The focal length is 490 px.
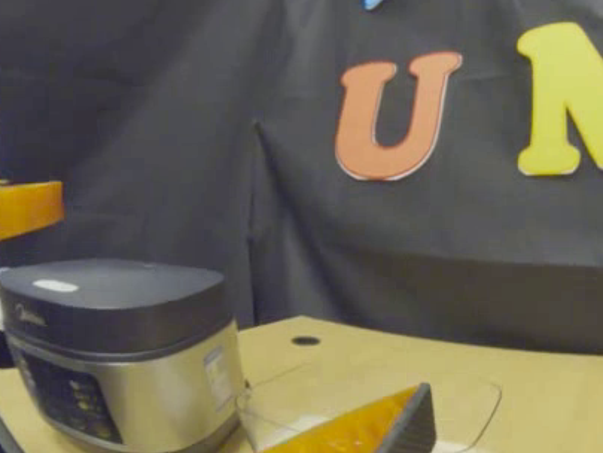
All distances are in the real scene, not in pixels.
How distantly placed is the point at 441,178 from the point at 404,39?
40.4 cm

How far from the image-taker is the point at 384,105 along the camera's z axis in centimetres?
105.5

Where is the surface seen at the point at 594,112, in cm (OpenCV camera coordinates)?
(46.1, -21.8, 67.0)

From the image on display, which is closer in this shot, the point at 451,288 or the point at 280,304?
the point at 451,288

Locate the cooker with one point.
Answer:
(118, 358)

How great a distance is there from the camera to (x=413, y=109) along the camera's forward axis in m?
0.988

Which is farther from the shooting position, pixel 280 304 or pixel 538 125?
pixel 280 304

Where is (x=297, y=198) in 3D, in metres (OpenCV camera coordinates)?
(-0.012, -0.076, 1.224)

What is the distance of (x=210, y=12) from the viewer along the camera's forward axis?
121.2 centimetres

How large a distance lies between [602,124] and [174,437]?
0.770 metres

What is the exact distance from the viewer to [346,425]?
0.410 ft

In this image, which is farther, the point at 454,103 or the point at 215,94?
the point at 215,94

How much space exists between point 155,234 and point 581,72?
3.353ft

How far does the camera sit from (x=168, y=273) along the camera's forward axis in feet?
1.717

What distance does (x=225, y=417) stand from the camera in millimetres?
446

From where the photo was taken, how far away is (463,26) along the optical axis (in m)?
0.915

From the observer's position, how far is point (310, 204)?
1182 mm

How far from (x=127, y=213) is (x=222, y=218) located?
272mm
